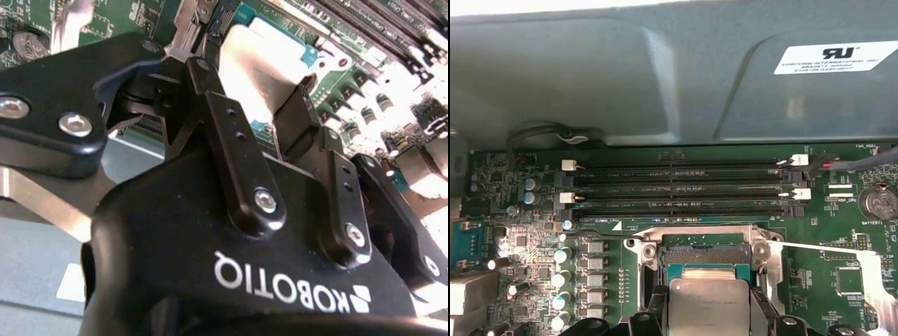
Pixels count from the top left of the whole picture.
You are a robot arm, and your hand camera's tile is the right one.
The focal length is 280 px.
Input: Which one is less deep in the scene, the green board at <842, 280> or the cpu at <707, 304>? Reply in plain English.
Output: The nearer one is the cpu.
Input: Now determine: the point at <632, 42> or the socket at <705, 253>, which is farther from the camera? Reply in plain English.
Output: The socket at <705, 253>, I'd say.
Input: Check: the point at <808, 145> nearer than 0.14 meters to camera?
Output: no
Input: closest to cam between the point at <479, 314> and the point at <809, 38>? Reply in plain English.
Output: the point at <809, 38>
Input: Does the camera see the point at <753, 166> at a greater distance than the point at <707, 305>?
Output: yes
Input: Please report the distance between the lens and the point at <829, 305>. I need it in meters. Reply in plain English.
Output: 0.173 meters or so.
